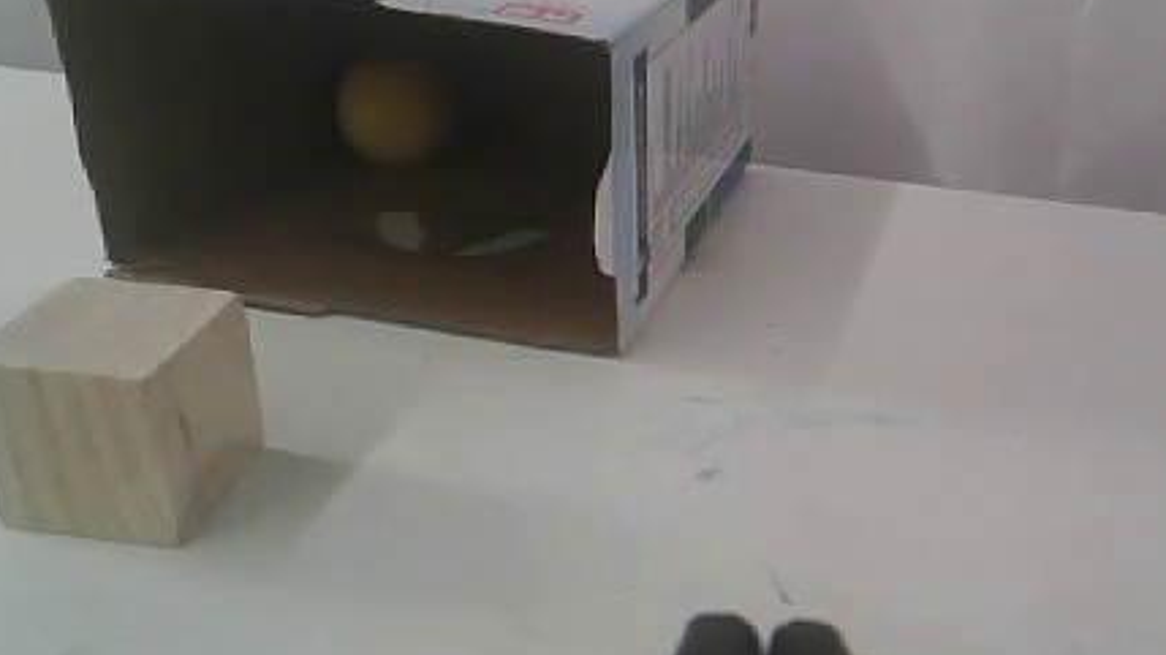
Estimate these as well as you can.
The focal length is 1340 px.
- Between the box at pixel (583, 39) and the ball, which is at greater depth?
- The ball
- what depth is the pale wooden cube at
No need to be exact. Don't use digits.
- Four hundred thirteen millimetres
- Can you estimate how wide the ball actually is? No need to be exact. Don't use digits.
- Fifty-seven millimetres
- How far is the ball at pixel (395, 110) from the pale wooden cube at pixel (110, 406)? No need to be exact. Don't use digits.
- Three hundred thirty-two millimetres
